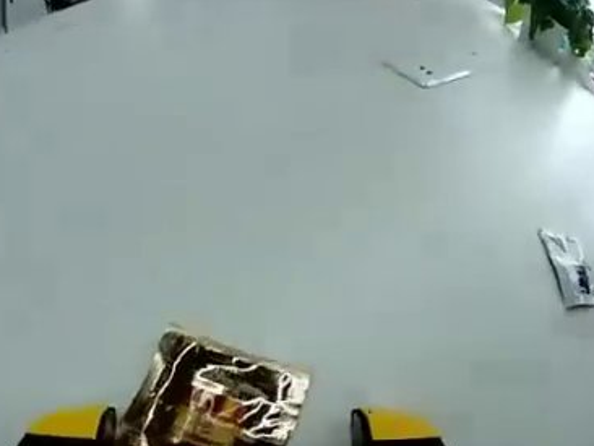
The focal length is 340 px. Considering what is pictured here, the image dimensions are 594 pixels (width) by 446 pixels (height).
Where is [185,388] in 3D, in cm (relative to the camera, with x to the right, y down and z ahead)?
(-4.2, 6.5, 11.8)

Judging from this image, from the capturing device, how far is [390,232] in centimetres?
18.2

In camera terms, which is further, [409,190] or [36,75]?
[36,75]

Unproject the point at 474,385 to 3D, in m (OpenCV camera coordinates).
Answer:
(0.090, 0.073, 0.136)

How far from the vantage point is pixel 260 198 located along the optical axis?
0.183m

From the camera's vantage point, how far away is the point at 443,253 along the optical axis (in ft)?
0.589

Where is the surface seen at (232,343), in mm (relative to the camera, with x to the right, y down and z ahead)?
(-25, 49, 133)

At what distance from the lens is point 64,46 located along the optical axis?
1.032 ft

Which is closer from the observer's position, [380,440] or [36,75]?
[380,440]

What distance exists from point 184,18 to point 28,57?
8.27 inches

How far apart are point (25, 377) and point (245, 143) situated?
18.1 centimetres

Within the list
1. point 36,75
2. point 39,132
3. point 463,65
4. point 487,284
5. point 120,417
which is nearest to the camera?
point 120,417

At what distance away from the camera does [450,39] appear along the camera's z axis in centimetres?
46.5

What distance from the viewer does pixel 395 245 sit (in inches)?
6.98

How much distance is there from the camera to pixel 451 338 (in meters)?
0.149

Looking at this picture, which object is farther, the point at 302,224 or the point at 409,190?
the point at 409,190

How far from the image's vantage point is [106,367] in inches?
4.55

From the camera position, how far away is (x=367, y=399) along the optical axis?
12.6 centimetres

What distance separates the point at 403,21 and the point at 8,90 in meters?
0.559

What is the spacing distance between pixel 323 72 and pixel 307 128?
0.097 meters

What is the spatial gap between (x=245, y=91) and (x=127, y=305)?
0.187 meters

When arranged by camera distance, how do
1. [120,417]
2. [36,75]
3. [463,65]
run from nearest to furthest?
[120,417] < [36,75] < [463,65]

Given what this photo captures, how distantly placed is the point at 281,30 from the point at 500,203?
29.5cm
